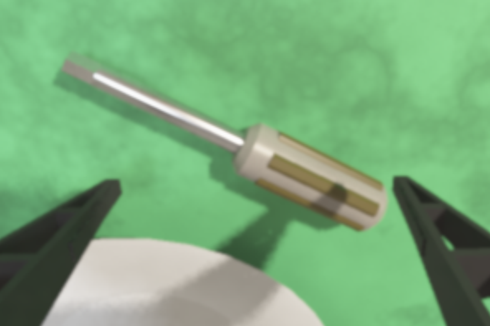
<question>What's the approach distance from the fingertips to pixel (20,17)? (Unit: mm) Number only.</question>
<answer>35</answer>
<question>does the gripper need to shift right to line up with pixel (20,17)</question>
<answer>no</answer>
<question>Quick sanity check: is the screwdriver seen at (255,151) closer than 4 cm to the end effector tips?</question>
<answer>yes</answer>
